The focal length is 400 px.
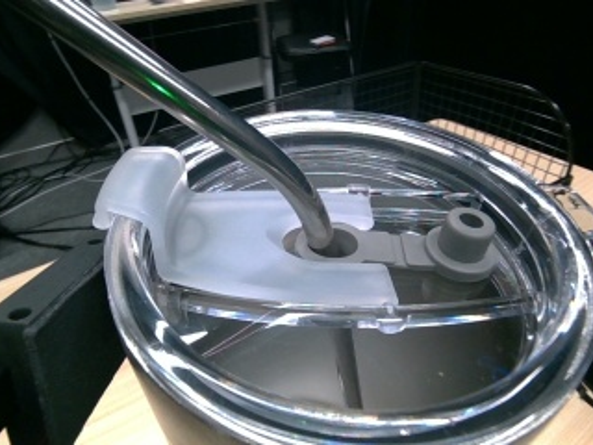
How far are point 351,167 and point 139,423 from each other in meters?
0.28

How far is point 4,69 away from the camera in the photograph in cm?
174.1

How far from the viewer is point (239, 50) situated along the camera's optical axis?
2039 mm

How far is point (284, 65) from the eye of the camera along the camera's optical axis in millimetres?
2271

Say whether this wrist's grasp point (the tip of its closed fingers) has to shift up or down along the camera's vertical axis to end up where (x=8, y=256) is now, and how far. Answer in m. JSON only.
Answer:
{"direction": "down", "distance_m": 0.123}

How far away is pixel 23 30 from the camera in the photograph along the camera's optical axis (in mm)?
1725

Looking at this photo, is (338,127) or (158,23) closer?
(338,127)

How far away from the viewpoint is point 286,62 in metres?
2.20

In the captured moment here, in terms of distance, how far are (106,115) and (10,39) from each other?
0.48 m

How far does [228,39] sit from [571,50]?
4.943 ft

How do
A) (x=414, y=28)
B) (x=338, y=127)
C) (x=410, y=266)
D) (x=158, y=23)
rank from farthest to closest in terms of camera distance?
(x=158, y=23) > (x=414, y=28) > (x=338, y=127) > (x=410, y=266)

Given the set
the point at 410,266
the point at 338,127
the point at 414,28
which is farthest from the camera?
the point at 414,28

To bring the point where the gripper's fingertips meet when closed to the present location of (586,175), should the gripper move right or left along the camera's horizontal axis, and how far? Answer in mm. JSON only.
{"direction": "right", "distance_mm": 400}

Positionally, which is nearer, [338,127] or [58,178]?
[338,127]

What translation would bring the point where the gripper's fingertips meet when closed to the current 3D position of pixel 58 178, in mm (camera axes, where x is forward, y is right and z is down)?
(1886, -1196, -224)

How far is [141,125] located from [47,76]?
1.493ft

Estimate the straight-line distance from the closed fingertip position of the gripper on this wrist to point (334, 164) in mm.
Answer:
37

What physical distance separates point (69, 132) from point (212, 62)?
0.83 meters

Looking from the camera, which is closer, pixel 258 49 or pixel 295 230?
pixel 295 230

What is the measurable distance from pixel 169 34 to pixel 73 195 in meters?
0.86

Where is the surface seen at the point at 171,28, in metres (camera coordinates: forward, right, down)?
(1.831, -0.571, -0.884)

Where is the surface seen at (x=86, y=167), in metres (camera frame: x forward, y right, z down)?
(2.082, -1.089, -0.283)

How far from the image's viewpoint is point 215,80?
204.6 cm

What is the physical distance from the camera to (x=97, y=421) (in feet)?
1.03

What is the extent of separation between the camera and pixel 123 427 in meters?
0.31

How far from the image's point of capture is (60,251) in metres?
1.53

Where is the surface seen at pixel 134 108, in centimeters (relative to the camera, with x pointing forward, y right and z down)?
(192.2, -77.5, -54.5)
